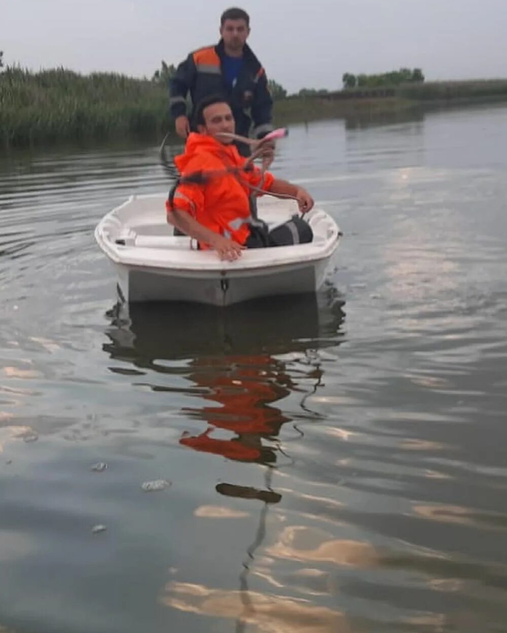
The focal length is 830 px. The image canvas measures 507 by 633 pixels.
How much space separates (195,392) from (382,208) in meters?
6.26

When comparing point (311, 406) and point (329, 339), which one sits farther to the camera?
point (329, 339)

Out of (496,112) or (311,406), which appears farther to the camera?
(496,112)

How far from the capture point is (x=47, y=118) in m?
20.8

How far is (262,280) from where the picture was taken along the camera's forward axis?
5.33m

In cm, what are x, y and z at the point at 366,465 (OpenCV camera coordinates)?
(44, 58, 323)

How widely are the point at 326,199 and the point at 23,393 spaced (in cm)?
746

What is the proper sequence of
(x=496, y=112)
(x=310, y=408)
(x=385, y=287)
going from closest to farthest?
(x=310, y=408)
(x=385, y=287)
(x=496, y=112)

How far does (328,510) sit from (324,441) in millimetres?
587

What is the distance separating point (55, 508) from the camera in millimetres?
3009

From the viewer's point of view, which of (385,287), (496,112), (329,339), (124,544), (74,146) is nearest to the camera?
(124,544)

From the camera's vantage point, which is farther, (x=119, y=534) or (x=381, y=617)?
(x=119, y=534)

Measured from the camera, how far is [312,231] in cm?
644

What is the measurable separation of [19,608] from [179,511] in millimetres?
680

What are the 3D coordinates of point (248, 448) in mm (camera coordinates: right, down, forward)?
(-20, 546, 3465)

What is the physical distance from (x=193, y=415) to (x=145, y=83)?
26369mm

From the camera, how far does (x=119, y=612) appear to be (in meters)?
2.39

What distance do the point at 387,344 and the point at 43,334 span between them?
2.14 meters

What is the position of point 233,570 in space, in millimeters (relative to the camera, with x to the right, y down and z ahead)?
(-61, 780, 2567)

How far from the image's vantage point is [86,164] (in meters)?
16.3

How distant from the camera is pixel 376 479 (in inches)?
123

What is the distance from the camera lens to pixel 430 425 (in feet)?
11.7

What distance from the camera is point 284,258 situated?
5.12m
